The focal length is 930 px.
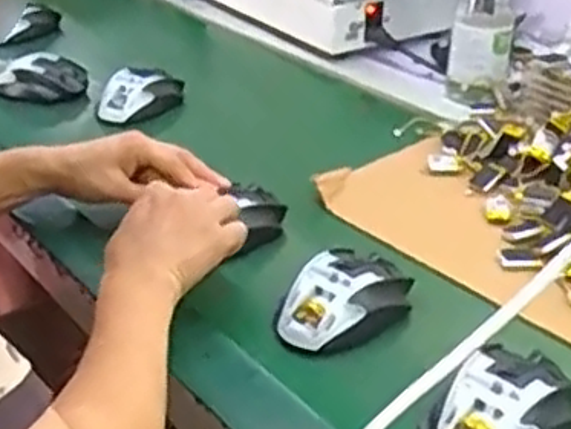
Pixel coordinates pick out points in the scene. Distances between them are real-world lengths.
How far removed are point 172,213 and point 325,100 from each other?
527 mm

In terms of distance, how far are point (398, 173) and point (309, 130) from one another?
0.270 meters

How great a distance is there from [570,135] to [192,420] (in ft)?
1.489

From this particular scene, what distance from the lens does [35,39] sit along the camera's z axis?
122.5 centimetres

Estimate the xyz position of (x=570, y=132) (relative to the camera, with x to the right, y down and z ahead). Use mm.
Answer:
(256, -75, 874)

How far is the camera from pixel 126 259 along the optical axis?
64.0 cm

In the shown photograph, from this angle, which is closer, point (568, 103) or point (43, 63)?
point (568, 103)

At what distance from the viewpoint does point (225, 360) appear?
652 mm

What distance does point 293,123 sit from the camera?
1143mm

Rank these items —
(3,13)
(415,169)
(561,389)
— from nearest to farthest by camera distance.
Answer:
(561,389) < (3,13) < (415,169)

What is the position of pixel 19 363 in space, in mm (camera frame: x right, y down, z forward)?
(-135, 76, 467)

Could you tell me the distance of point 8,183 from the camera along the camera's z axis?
78.6cm

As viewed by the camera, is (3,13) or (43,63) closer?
(3,13)

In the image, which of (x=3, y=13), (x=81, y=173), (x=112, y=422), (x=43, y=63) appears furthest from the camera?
(x=43, y=63)

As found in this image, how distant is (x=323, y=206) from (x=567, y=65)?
0.276 meters

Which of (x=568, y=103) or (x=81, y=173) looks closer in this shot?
(x=81, y=173)

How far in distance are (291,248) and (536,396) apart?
0.283 m

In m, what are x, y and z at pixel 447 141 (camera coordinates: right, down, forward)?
(0.155, -0.071, 0.918)

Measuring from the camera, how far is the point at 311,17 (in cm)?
111.4

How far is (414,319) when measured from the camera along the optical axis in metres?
0.699

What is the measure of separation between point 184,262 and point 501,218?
30.2 centimetres

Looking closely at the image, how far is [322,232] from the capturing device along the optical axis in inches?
33.25

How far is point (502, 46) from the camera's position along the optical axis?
3.254 ft
